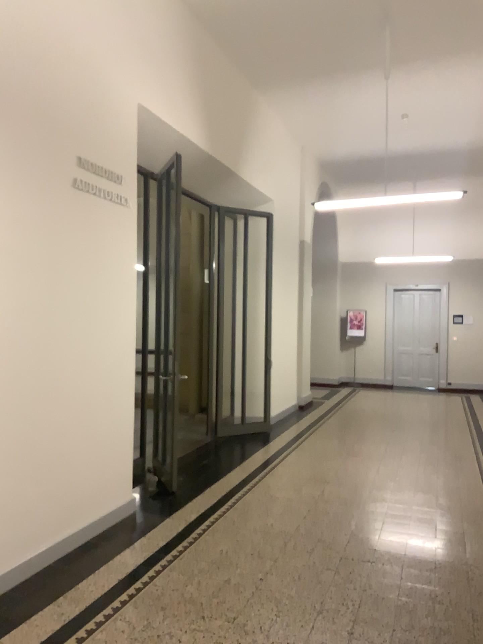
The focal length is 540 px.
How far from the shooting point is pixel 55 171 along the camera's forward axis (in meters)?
3.50

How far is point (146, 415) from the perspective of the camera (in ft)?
15.3

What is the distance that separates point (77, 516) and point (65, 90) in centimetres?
291

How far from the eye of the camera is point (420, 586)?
3.28 meters

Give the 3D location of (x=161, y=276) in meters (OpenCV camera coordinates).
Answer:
(-0.68, -0.33, 4.65)

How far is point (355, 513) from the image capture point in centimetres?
439

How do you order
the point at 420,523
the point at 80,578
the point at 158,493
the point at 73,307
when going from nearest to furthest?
the point at 80,578 < the point at 73,307 < the point at 420,523 < the point at 158,493

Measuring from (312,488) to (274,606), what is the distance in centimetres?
198

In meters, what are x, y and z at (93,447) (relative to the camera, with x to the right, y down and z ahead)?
(-1.08, 0.98, 3.97)

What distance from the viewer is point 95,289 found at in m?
3.97

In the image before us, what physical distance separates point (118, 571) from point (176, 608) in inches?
24.6

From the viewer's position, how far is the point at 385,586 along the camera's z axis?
3.27m

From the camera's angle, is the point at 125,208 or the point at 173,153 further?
the point at 173,153

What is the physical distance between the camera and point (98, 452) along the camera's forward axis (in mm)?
4035

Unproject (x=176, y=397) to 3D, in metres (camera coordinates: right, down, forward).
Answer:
(-0.59, 0.75, 4.93)

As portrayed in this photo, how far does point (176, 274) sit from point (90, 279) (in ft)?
3.48

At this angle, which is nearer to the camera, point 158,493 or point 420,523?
point 420,523

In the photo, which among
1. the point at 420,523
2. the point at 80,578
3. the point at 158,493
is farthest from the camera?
the point at 158,493

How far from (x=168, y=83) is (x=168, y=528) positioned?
3.84m

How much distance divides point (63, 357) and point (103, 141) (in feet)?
5.38

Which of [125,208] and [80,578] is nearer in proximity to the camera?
[80,578]

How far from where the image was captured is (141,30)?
4.51m

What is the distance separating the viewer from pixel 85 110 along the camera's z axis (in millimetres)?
3807
